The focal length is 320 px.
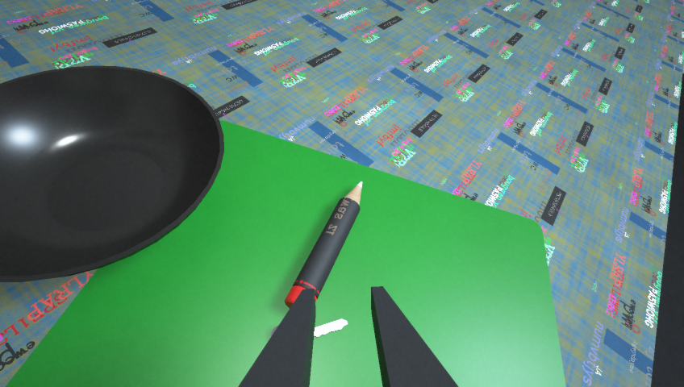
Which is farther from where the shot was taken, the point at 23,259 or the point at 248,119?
the point at 248,119

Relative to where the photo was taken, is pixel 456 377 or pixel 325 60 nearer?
pixel 456 377

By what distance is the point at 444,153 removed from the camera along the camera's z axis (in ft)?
1.079

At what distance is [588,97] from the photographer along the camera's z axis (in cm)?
44.9

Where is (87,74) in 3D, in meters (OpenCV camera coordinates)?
(-0.197, -0.092, 0.244)

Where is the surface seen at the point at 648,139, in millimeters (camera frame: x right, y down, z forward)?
(404, -72, 415)

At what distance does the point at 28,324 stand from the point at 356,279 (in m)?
0.200

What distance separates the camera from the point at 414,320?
0.224 metres

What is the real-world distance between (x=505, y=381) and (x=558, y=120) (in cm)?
33.5

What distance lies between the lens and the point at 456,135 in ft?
1.145

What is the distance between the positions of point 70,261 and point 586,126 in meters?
0.539

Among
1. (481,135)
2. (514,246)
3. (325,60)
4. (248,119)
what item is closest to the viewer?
(514,246)

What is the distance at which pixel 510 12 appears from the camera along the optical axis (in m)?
0.577

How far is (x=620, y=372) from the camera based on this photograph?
229mm

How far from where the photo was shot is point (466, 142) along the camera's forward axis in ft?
1.134

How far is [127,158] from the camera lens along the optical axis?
25.3 centimetres

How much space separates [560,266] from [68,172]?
1.326 ft
